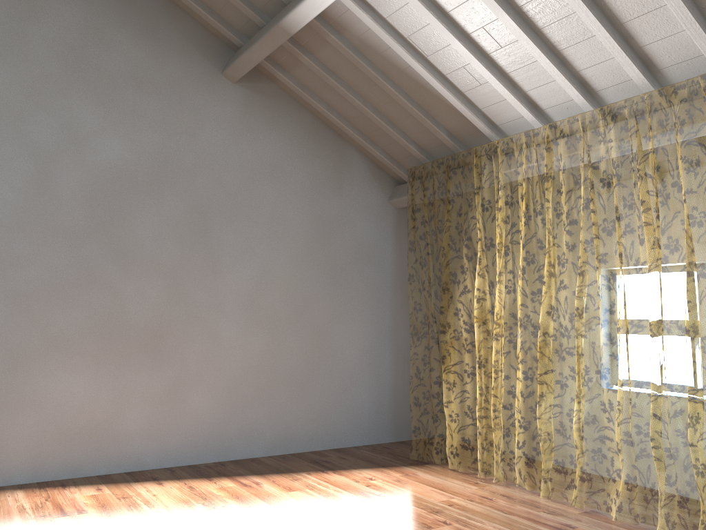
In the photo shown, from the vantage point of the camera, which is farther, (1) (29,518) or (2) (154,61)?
(2) (154,61)

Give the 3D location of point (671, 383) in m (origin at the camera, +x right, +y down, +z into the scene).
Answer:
(5.72, 2.12, 10.96)

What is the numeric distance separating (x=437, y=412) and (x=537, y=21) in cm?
1297

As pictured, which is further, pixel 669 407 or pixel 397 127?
pixel 669 407

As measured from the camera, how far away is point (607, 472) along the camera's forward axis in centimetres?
1165

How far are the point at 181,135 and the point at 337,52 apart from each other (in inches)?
56.4

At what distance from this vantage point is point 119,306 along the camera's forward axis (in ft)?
15.3

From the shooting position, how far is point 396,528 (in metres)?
3.44

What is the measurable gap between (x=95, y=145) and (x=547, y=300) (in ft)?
59.8

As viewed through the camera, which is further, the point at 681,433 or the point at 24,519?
the point at 681,433

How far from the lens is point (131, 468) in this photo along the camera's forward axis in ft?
15.1

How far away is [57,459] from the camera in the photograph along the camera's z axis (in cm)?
435

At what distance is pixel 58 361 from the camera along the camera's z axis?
439 centimetres

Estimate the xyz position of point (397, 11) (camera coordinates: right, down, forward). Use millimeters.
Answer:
(300, -1711, 4129)

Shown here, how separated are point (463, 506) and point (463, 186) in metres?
12.0

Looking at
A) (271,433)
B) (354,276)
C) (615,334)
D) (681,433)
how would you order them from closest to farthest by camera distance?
(271,433), (354,276), (681,433), (615,334)

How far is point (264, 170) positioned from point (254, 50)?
106 cm

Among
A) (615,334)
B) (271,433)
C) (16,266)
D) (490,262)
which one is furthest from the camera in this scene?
(490,262)

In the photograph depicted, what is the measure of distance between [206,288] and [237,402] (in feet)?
3.24

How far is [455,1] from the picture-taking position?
3.86 metres

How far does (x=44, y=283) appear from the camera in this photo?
438 cm

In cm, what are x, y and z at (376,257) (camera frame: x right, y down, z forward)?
(23, -8, 600)

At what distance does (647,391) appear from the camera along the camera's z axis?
11379 millimetres
